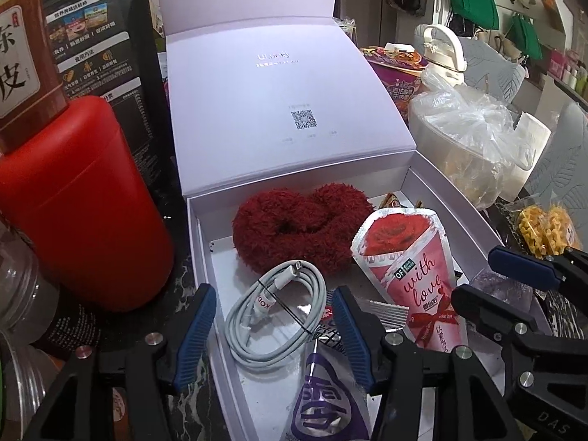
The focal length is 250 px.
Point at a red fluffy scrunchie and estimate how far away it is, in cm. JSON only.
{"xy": [280, 225], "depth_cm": 16.5}
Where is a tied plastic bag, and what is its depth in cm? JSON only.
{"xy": [460, 126], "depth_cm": 18.4}
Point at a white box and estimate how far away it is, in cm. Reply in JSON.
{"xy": [230, 106], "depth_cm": 20.1}
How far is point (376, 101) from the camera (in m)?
0.220
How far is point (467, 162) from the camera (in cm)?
18.4
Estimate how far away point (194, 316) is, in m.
0.092
